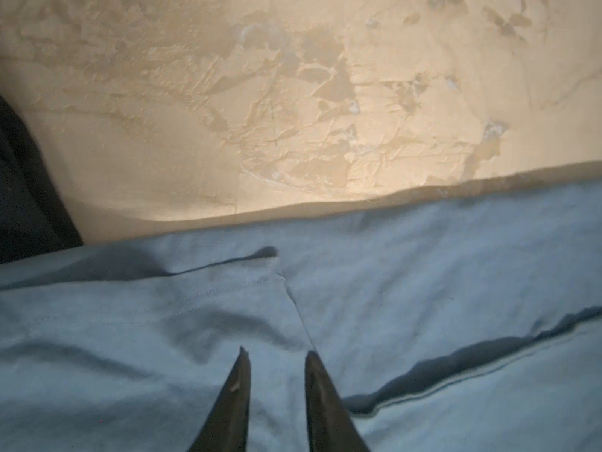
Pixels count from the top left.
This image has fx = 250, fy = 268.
### Less than 50 centimeters from the camera: is that where the point at (573,401) is? True or false?
True

### Give the depth of the point at (538,247) relative to the camera. Answer in centimeters. Use a full sentence.
In this image, the depth of the point at (538,247) is roughly 21.7 centimeters.

### What is the distance between the camera and the point at (317,37) in centimeters? Use a full sentence.
In camera coordinates, the point at (317,37) has a depth of 16.3 centimeters.

### Next: the point at (238,397) or the point at (7,131), which is closer to the camera? Use a full sentence.
Measured from the camera, the closer of the point at (238,397) and the point at (7,131) is the point at (238,397).

### How far into the scene is the point at (165,82), counting from the camera in centimeters? Use a full sentence.
Looking through the camera, the point at (165,82) is about 14.2 centimeters away.

### What distance is the point at (156,299) from the camera at in centimeters? Use a full sentence.
The point at (156,299) lies at roughly 14.7 centimeters from the camera.

